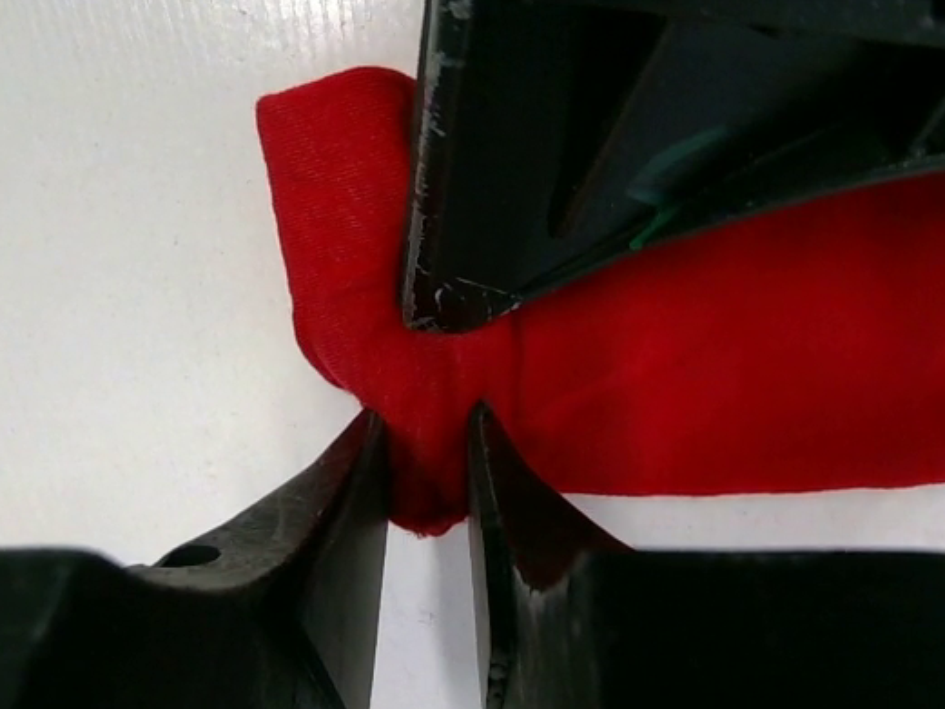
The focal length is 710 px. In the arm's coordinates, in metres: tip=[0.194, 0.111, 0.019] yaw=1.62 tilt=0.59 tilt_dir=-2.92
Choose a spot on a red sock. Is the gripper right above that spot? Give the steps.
Red sock: at (828, 341)
Where the gripper would land: (428, 422)
Gap right in the image ≈ 0.081 m
Gap up in the image ≈ 0.016 m
Image right, in the arm's axes = (cos(yaw), sin(yaw)) = (cos(1.62), sin(1.62)) = (-0.049, 0.999)
Image up, in the arm's axes = (-sin(yaw), cos(yaw)) = (-0.999, -0.049)
Move = gap right · image right + gap up · image up = 0.081 · (-0.049, 0.999) + 0.016 · (-0.999, -0.049) = (-0.020, 0.080) m
New position = tip + move = (0.194, 0.111) + (-0.020, 0.080) = (0.174, 0.191) m
Distance to move = √((-0.020)² + 0.080²) = 0.082 m
Lined up (within 0.02 m)? 0.082 ≥ 0.02, so no
